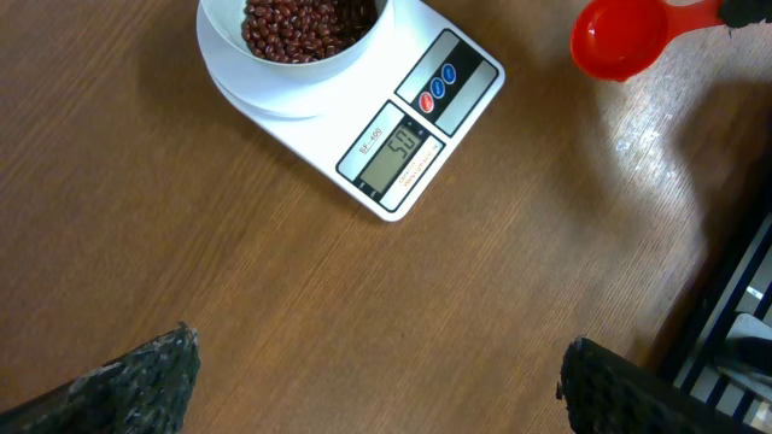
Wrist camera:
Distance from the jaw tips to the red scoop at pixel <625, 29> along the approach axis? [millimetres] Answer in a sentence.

Projected onto the approach axis, the distance from the fingertips to the red scoop at pixel <625, 29> comes to 225 millimetres.

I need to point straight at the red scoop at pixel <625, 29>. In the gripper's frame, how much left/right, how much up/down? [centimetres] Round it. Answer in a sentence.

To center the red scoop at pixel <625, 29> on the tool axis, the gripper moves 16 centimetres to the right and 7 centimetres up.

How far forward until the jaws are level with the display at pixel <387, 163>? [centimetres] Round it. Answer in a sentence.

Along where the gripper points, the separation between its tips and the display at pixel <387, 163> is 21 centimetres.

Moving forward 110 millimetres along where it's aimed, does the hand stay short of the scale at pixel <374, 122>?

yes

